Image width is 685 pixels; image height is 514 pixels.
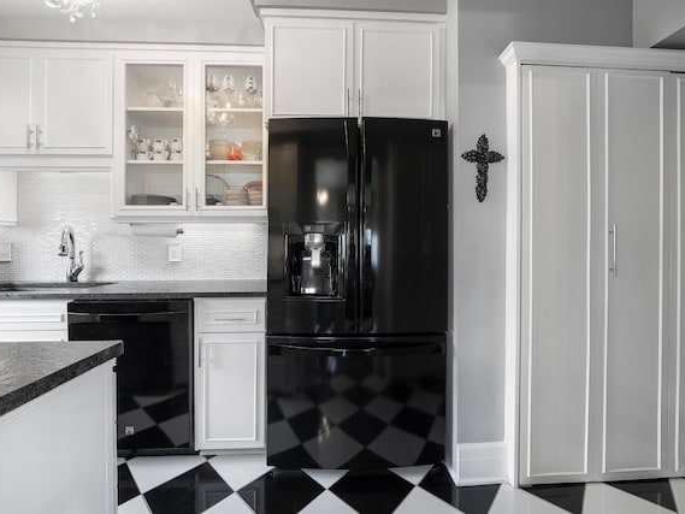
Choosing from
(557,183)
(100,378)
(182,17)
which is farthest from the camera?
(182,17)

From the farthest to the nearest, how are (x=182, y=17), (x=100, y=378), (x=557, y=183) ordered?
1. (x=182, y=17)
2. (x=557, y=183)
3. (x=100, y=378)

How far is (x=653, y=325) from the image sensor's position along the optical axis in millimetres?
2125

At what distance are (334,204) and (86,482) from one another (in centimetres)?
149

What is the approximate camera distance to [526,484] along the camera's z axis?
6.95 feet

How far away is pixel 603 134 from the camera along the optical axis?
2100mm

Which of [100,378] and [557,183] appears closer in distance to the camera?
[100,378]

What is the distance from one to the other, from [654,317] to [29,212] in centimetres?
365

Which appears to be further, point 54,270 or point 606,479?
point 54,270

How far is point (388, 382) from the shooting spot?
7.09ft

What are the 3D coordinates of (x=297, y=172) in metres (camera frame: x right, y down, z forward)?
(-0.22, -0.42, 2.17)

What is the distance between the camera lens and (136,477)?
218 cm

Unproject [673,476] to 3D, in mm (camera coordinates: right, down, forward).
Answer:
(1640, 1085, 2149)

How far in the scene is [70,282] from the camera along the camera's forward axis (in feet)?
9.17

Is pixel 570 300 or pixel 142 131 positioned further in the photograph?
pixel 142 131

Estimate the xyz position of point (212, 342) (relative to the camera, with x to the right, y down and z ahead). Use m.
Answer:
(-0.68, 0.45, 2.33)

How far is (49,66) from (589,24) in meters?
2.97

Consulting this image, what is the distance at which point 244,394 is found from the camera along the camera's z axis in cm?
233

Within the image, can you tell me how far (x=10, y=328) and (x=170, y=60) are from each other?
168cm

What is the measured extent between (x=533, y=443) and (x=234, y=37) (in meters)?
2.72

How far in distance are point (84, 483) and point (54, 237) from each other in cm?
231

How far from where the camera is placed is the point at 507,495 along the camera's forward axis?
2.06 meters

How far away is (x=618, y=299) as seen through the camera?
2.11 meters
